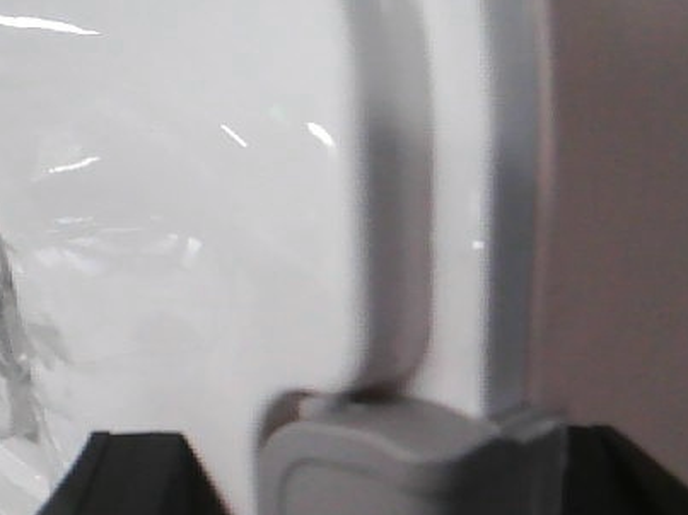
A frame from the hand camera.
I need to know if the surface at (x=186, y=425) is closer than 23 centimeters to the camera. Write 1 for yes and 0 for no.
1

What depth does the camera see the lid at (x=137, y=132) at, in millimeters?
Around 104 millimeters.

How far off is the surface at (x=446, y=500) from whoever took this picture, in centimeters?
7.9 centimeters or so.

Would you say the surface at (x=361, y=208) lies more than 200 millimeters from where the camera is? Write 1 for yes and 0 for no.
0

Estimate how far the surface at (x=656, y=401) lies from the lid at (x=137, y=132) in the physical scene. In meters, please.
Around 0.078 meters.

